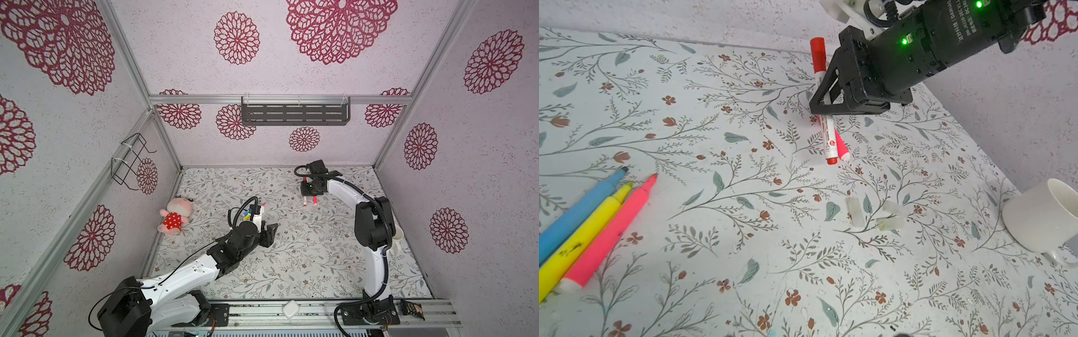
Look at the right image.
Prompt: What depth would a depth sensor at the camera report for the white mug seen at [1048, 217], in inches? A rough figure will do.
Response: Approx. 16 inches

Prompt: What depth would a depth sensor at the camera report for the red-capped pen seen at [829, 138], in inches? A rough figure will do.
Response: Approx. 15 inches

Prompt: What depth would a depth sensor at the camera report for the pink pen seen at [610, 234], in inches? A rough figure will do.
Response: Approx. 10 inches

Prompt: What depth would a depth sensor at the camera report for pixel [609, 77], in inches? A rough figure will do.
Response: Approx. 15 inches

Prompt: What depth would a depth sensor at the camera report for the yellow pen seen at [572, 246], in inches? A rough figure will do.
Response: Approx. 9 inches

Prompt: What depth would a depth sensor at the camera report for pixel [676, 226], in inches? A rough figure will do.
Response: Approx. 11 inches

